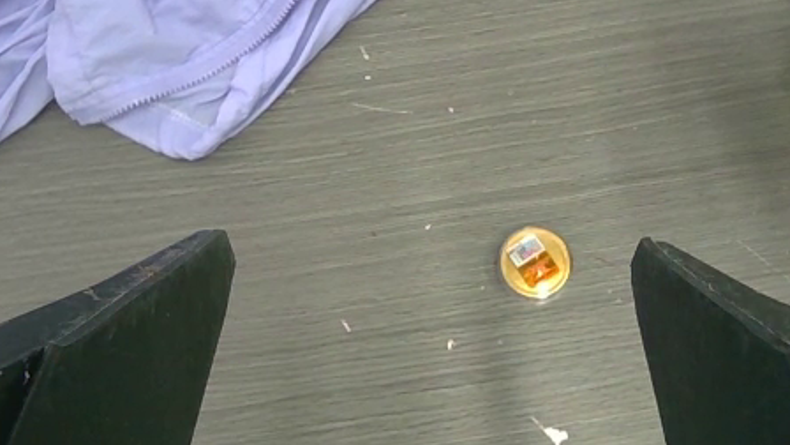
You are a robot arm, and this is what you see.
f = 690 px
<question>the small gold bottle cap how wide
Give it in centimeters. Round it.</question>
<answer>4</answer>
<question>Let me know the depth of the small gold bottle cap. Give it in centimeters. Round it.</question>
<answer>36</answer>
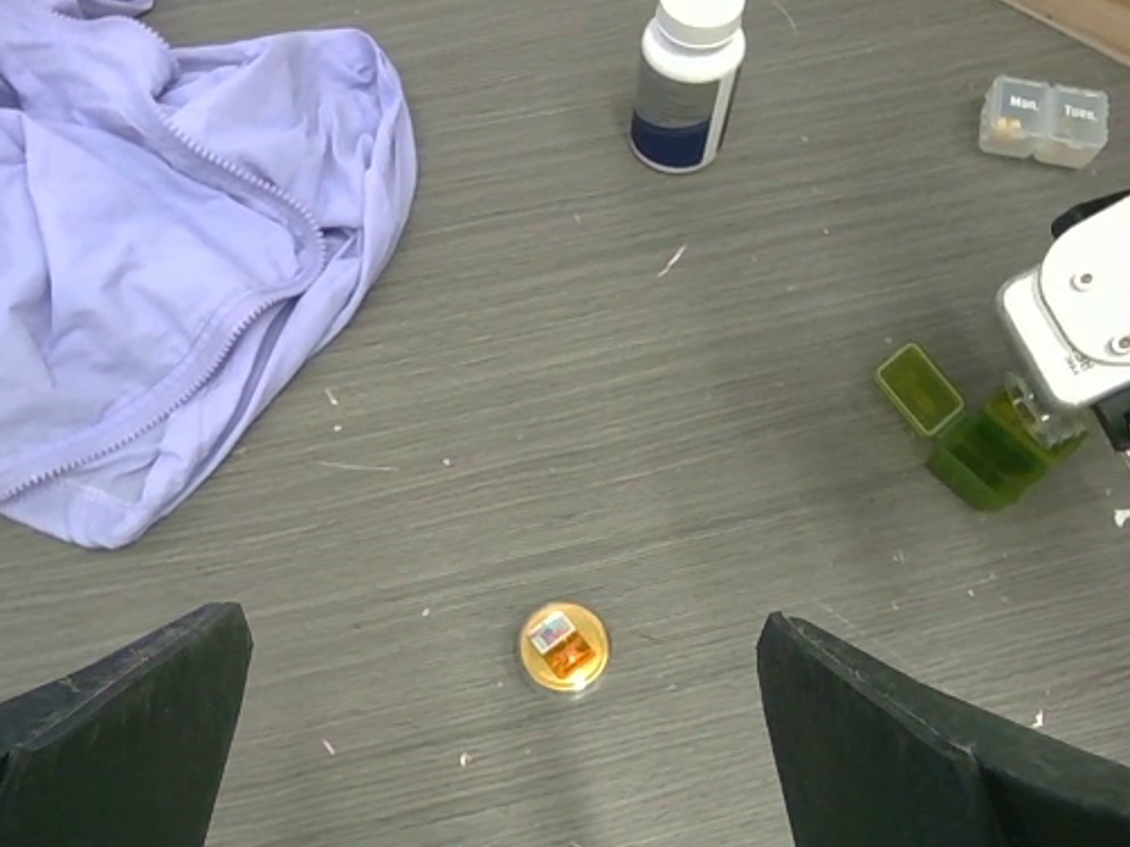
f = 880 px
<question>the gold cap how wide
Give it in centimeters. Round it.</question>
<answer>4</answer>
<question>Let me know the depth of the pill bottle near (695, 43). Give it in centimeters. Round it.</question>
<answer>40</answer>
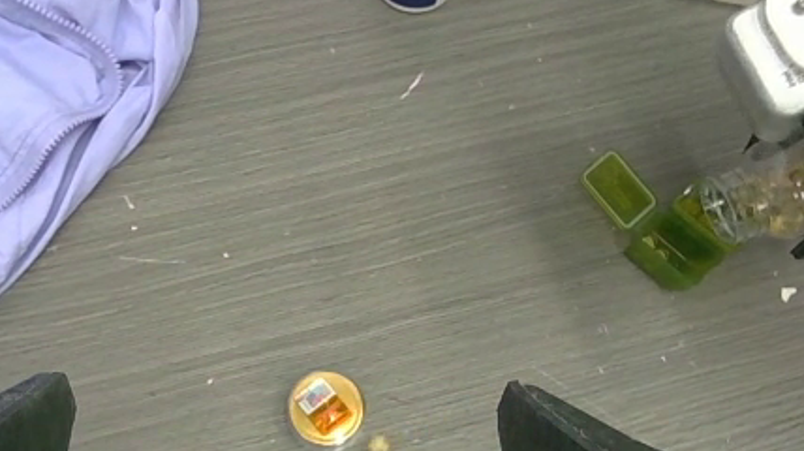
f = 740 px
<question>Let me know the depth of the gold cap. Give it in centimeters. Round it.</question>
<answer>36</answer>
